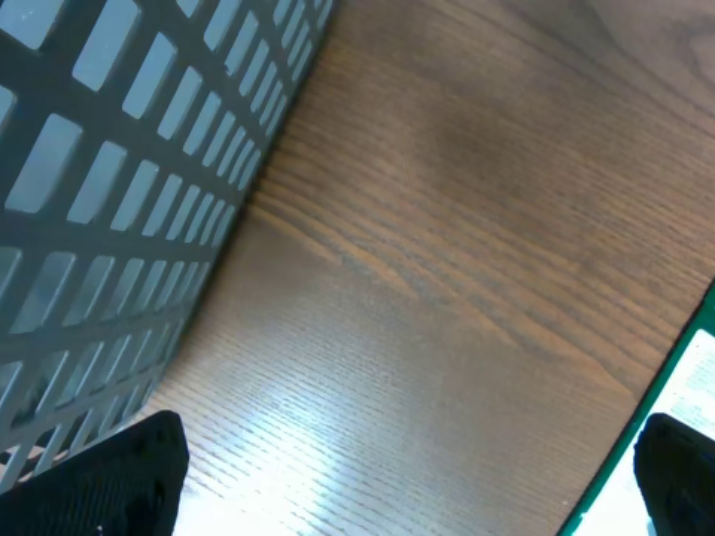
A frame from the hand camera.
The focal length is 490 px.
camera depth of the spot at 602,168:
32 centimetres
the spot at 496,292 camera distance:
33 centimetres
the spot at 191,173 camera range:
22 centimetres
